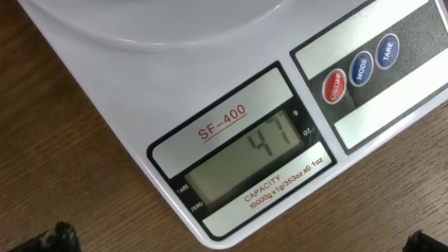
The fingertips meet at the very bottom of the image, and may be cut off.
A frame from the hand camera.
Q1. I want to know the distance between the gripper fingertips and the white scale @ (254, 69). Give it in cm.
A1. approx 7.6 centimetres

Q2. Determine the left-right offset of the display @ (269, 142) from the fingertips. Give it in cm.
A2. 1.0 centimetres right, roughly.

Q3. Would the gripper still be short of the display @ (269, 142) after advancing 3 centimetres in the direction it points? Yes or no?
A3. yes

